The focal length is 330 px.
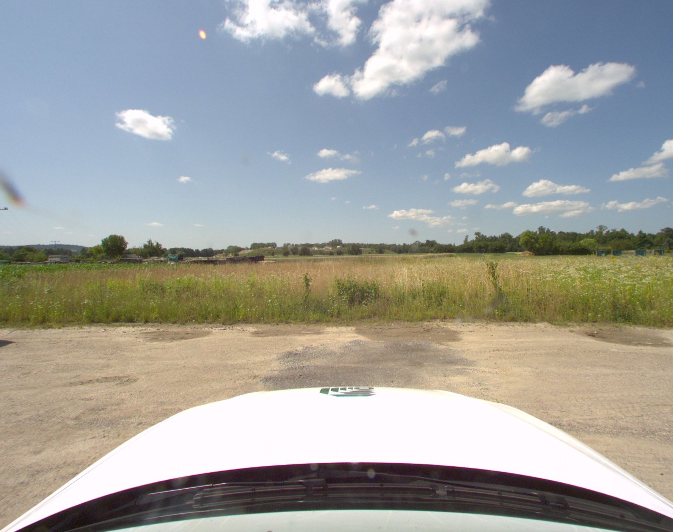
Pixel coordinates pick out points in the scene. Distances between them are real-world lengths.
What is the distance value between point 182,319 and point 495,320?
24.8 feet

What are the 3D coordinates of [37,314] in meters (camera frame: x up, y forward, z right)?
(-1.22, 8.67, -7.67)

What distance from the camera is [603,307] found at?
778 centimetres

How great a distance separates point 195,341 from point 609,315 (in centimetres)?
884

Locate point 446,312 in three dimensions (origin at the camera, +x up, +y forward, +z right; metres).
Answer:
(-1.11, 8.06, 2.69)

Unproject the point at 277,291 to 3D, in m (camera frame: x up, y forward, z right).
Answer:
(-0.68, 9.06, -1.62)

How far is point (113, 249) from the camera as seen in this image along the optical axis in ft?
262

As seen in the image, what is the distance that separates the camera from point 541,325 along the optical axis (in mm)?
7018

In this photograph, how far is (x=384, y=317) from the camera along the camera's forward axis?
7.95 metres

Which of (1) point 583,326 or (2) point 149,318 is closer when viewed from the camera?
(1) point 583,326

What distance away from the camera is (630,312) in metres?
7.25

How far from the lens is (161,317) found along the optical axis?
8878 millimetres

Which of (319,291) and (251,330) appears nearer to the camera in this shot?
(251,330)

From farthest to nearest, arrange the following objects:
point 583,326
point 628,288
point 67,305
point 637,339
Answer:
point 67,305 > point 628,288 > point 583,326 > point 637,339

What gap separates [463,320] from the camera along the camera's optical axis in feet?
24.9

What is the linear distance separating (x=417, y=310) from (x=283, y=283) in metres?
3.99

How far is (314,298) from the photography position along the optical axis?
30.8 feet

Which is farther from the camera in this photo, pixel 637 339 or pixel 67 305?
pixel 67 305

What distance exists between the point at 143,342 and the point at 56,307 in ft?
14.4

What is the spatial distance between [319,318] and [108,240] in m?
90.7

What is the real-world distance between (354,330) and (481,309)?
324 cm

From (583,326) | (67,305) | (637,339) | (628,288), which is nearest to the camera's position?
(637,339)

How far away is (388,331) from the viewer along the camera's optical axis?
23.1 feet
